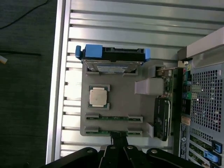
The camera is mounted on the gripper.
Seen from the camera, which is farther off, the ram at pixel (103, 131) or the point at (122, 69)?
The ram at pixel (103, 131) is deeper.

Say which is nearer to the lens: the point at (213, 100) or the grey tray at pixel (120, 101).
The point at (213, 100) is closer to the camera.

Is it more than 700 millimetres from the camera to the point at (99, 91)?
no

